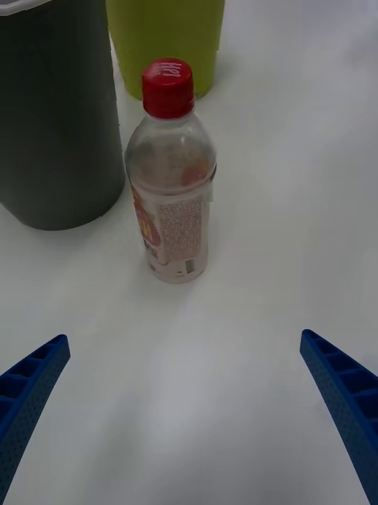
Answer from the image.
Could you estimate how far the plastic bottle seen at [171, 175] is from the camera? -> approximately 0.208 meters
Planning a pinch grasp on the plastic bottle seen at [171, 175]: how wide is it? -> approximately 0.065 meters
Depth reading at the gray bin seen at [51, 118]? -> approximately 0.254 meters
